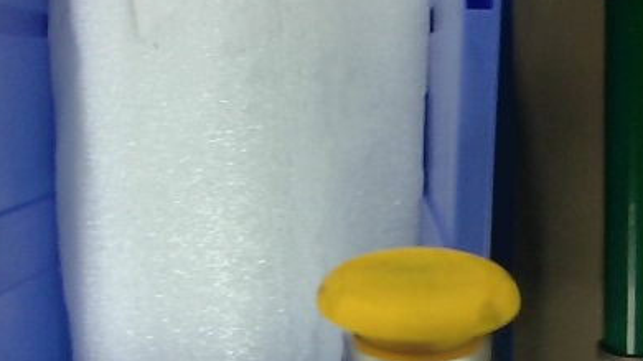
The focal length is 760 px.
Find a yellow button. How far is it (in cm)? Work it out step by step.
Location: (411, 300)
Edge pixels: (319, 301), (518, 301)
Apparent size = 518 - 319 = 199 px
Actual size ≈ 3.9 cm
Distance = focal length · actual size / apparent size = 760 · 3.9 / 199 = 14.9 cm
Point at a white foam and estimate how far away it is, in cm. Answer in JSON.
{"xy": [239, 33], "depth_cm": 34.3}
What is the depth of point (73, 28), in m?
0.345
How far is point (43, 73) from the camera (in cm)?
34.6
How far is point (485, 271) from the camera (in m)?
0.151
